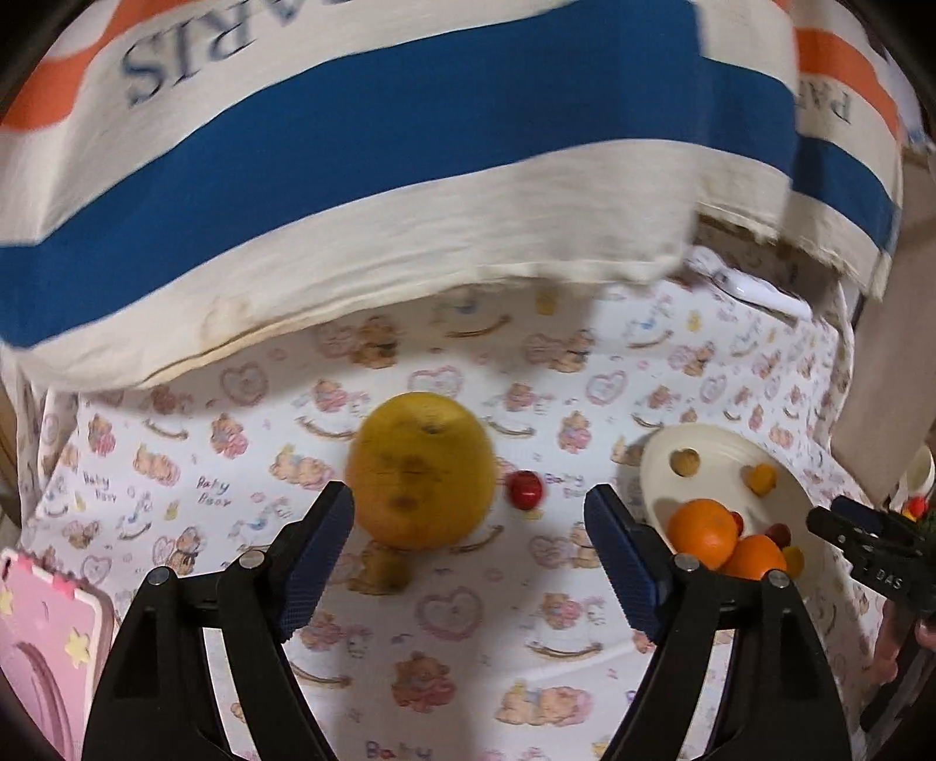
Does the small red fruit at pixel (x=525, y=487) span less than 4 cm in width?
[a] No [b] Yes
[b] Yes
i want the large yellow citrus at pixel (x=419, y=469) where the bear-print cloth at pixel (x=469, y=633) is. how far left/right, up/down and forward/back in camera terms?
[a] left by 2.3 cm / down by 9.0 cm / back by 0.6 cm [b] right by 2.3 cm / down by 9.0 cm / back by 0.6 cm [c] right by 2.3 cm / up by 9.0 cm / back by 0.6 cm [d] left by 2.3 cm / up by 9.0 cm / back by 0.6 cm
[b] right by 2.3 cm / down by 9.0 cm / back by 0.6 cm
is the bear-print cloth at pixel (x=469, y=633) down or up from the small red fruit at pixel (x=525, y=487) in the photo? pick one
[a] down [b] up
[a] down
